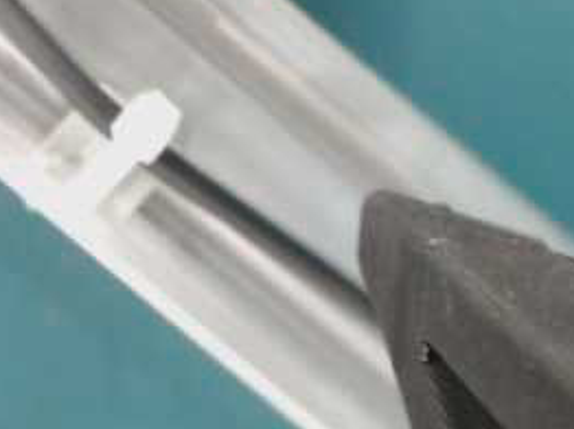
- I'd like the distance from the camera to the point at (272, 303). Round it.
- 28 centimeters.
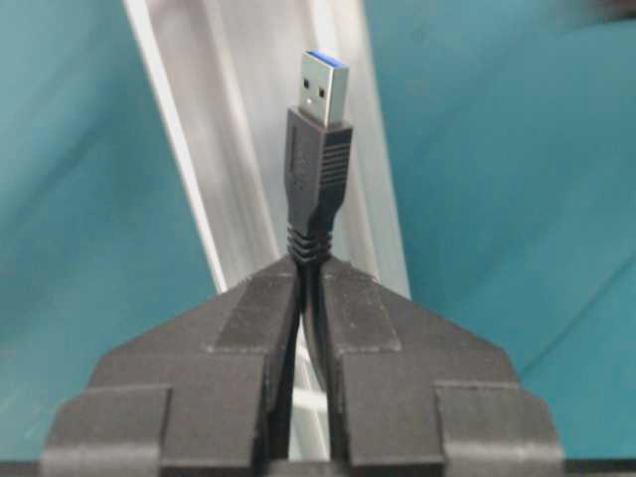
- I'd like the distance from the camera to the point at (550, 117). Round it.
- 23 centimeters.
